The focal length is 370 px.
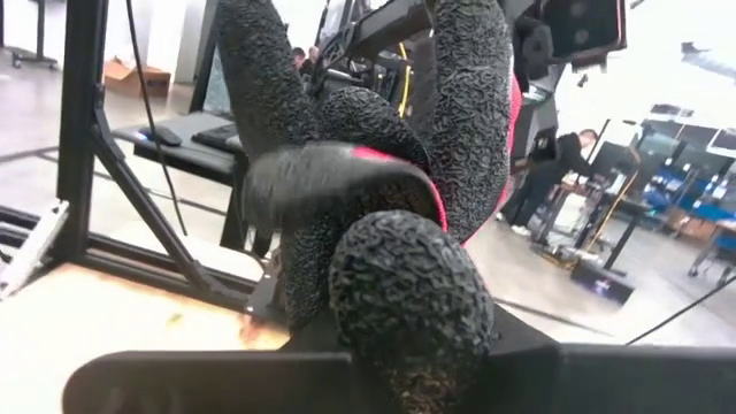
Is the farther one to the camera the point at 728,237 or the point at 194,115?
the point at 728,237

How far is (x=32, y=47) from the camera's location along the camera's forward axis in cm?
468.5

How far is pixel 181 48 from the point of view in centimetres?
544.2

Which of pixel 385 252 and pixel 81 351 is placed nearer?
pixel 385 252

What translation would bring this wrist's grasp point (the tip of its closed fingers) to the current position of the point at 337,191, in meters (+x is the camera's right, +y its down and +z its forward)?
(-0.017, -0.023, -0.025)

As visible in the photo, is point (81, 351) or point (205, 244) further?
point (205, 244)

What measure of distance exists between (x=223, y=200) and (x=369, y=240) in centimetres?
319.3

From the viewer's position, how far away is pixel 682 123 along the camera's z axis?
189.07 inches

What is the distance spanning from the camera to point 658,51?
4.614m

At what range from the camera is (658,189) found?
5148mm

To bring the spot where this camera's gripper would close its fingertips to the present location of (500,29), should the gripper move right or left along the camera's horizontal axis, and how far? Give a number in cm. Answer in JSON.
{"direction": "right", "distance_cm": 2.9}

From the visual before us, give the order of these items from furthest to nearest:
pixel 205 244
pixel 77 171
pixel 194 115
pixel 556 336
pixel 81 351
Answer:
pixel 556 336 > pixel 194 115 > pixel 205 244 > pixel 77 171 > pixel 81 351

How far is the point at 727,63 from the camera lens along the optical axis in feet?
14.652

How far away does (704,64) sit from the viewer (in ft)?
14.874

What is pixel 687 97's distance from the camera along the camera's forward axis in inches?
184.58

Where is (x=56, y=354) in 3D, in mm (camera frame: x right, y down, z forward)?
(-378, 179, 454)

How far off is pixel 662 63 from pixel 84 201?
613.3 cm

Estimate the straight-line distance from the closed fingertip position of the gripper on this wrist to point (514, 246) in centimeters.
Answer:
474.0

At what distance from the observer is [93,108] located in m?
0.525

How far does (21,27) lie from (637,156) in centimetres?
741.8

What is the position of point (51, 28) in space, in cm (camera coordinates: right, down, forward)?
(-397.7, -229.9, 468.6)

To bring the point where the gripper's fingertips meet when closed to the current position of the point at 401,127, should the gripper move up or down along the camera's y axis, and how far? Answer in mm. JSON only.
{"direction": "up", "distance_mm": 40}

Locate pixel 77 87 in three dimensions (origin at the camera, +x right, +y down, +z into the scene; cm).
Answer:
(-39.6, -16.7, 50.8)

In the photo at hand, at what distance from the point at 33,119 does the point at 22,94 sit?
2.609ft

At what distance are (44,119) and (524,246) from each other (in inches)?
205.09

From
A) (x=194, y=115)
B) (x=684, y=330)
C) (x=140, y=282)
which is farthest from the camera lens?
(x=684, y=330)

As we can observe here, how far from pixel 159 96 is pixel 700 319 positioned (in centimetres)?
717.6
